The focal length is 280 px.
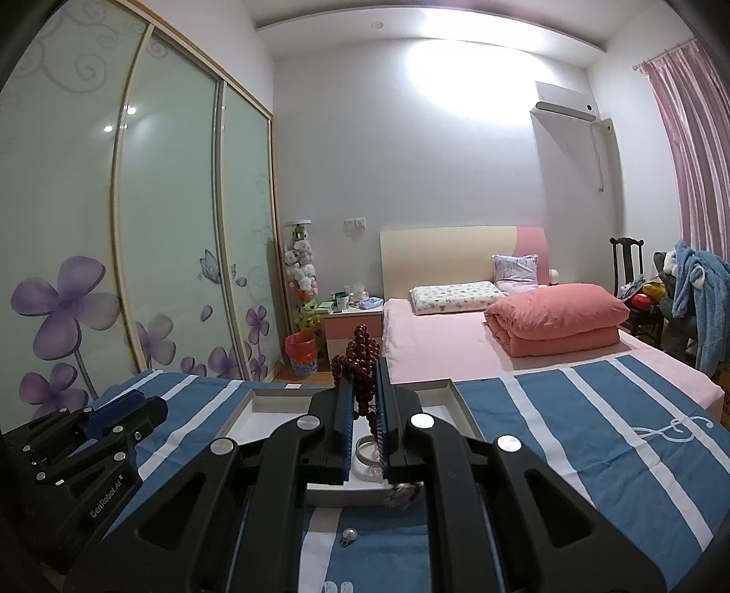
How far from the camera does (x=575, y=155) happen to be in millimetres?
1941

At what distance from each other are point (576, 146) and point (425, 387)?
3005mm

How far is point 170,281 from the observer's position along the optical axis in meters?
1.093

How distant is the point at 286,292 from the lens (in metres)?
2.361

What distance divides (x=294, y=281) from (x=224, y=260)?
0.751 m

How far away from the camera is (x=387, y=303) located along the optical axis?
87.59 inches

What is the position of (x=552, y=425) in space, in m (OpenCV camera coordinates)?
(0.258, 0.178, 0.295)

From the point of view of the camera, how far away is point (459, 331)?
151.9 centimetres

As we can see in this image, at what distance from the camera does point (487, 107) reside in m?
1.970

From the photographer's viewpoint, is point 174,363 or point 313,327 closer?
point 174,363

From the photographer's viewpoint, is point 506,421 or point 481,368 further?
point 481,368

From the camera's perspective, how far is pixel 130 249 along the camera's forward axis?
0.827 metres

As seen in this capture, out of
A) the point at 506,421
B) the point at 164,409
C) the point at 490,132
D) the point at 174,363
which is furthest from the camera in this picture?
the point at 490,132

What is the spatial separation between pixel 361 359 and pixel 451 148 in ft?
8.110

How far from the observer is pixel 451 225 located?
221.7 centimetres

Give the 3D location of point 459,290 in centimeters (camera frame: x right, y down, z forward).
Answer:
(69.6, -4.5, 201.6)

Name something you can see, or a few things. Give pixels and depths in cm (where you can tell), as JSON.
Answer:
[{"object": "open white box", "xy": [256, 408], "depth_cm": 41.2}, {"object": "dark red bead strand", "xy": [358, 354]}]

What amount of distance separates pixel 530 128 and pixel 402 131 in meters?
1.248
